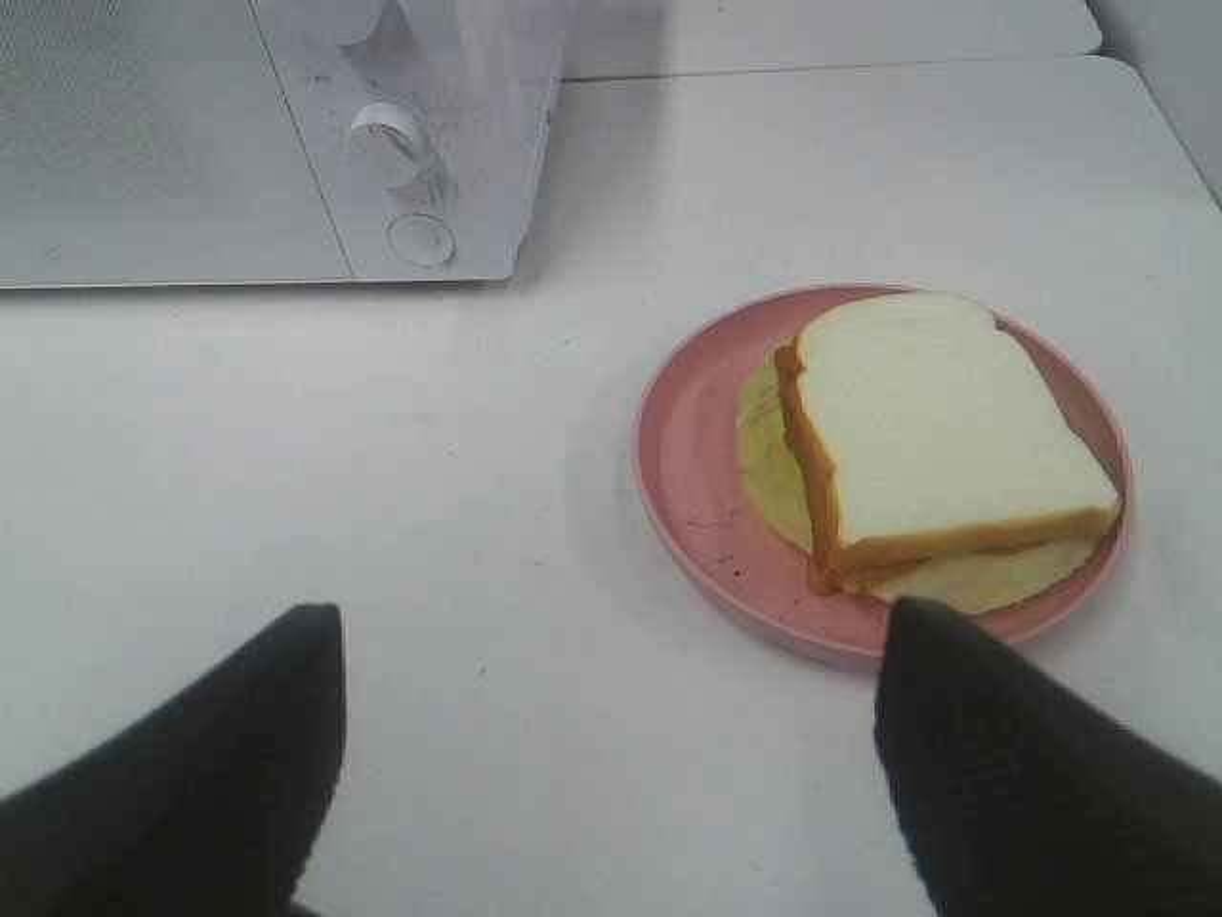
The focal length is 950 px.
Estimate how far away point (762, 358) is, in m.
0.48
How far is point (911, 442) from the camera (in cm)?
38.9
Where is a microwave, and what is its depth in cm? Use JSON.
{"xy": [193, 142], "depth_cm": 48.6}
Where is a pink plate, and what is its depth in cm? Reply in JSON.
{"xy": [711, 526], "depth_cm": 42.9}
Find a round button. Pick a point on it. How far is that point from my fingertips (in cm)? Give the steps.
Where the fingertips would meet: pixel (611, 670), depth ≈ 12.0 cm
Round button: pixel (422, 239), depth ≈ 52.0 cm
Forward = object depth - fingertip depth = 52.0 - 12.0 = 40.0 cm
Right of the fingertips ≈ -10.2 cm
Down from the fingertips ≈ -13.1 cm
Total distance = √(forward² + right² + down²) = √(40.0² + (-10.2)² + (-13.1)²) = 43.3 cm
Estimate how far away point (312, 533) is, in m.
0.45
